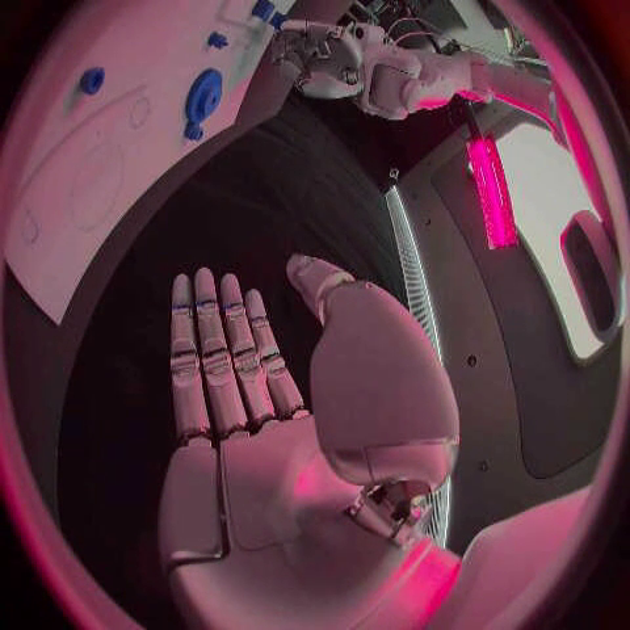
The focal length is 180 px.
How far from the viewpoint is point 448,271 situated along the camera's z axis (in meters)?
1.583

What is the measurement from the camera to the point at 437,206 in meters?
1.830

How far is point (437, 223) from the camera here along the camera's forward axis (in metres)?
1.797

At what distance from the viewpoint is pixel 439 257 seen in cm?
171.7

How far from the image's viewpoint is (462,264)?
1.437 metres

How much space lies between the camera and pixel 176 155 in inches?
6.27

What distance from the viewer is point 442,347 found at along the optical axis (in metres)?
1.463
